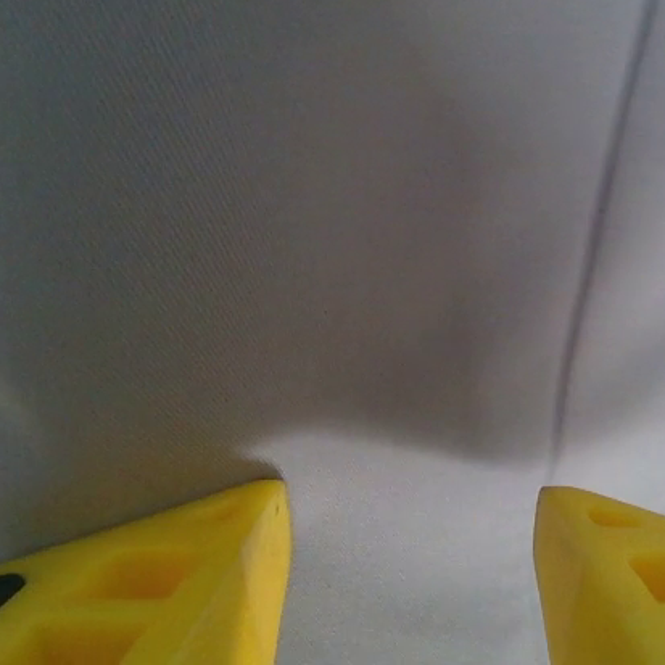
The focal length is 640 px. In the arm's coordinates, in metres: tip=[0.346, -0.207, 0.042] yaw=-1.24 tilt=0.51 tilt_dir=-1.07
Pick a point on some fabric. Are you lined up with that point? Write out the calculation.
Fabric: at (435, 206)
Where the gripper would land: (362, 449)
Error right in the picture ≈ 0.015 m
Error up in the picture ≈ 0.040 m
Picture right, in the arm's axes = (cos(yaw), sin(yaw)) = (cos(-1.24), sin(-1.24)) = (0.325, -0.946)
Picture up, in the arm's axes = (-sin(yaw), cos(yaw)) = (0.946, 0.325)
Move = error right × picture right + error up × picture up = 0.015 × (0.325, -0.946) + 0.040 × (0.946, 0.325) = (0.043, -0.001) m
New position = tip + move = (0.346, -0.207) + (0.043, -0.001) = (0.389, -0.208) m
Length of the move = √(0.043² + (-0.001)²) = 0.043 m
Lined up (within 0.02 m)? 0.043 ≥ 0.02, so no
